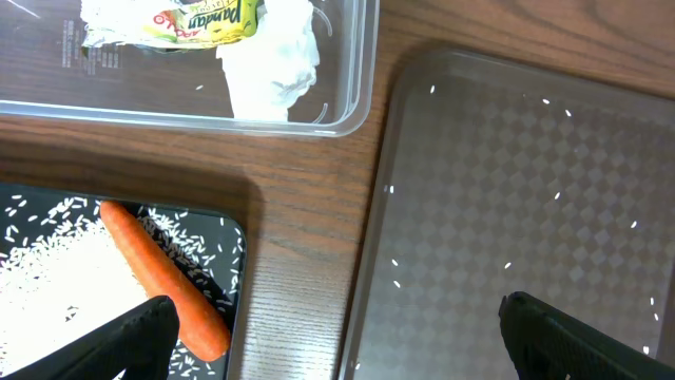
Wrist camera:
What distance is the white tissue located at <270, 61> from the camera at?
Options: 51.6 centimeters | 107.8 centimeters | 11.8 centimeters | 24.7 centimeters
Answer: 24.7 centimeters
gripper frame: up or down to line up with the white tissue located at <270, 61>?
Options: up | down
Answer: up
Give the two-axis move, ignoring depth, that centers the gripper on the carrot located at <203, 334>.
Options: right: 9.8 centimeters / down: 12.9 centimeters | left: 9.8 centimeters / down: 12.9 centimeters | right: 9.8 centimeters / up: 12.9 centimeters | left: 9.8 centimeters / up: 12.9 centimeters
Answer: left: 9.8 centimeters / down: 12.9 centimeters
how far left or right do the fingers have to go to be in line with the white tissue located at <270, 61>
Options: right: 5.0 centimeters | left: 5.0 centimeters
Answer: left: 5.0 centimeters
